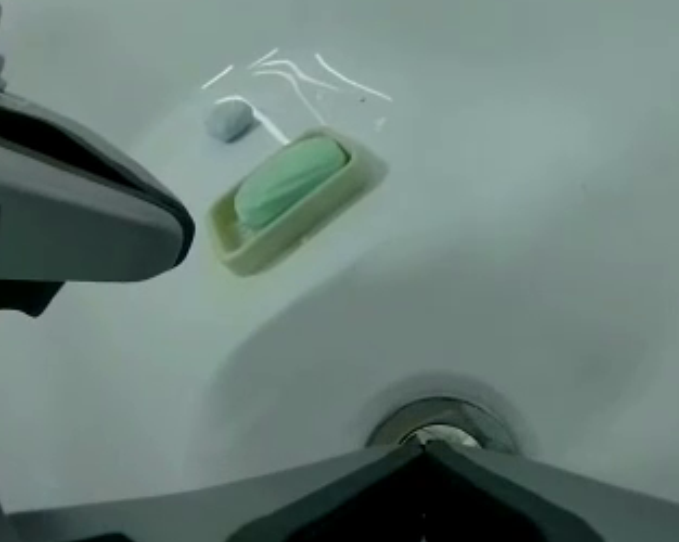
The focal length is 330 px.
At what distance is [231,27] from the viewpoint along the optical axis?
1.520 ft

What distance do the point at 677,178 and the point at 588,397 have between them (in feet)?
0.396

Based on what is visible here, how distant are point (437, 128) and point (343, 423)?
202mm

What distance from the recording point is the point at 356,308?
0.176 meters

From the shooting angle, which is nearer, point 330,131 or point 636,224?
point 636,224

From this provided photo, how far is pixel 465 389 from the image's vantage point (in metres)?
0.129

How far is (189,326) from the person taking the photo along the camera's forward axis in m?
0.234

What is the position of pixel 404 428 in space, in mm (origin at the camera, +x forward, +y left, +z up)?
(133, -26, -69)

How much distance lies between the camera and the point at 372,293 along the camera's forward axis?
0.581 ft

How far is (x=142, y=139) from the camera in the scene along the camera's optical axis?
0.541m

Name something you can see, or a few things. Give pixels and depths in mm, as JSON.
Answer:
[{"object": "pale dish", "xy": [293, 194], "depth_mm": 218}, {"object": "round metal drain stopper", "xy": [441, 430], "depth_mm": 124}]

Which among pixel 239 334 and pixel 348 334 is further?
pixel 239 334

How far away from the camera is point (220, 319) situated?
222mm

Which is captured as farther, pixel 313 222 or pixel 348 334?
pixel 313 222

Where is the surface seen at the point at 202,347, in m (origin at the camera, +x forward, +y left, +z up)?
(0.217, 0.092, -0.050)

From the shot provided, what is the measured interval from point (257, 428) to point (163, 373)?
98mm

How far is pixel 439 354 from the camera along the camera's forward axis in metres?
0.143

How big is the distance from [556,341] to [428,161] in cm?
14.3
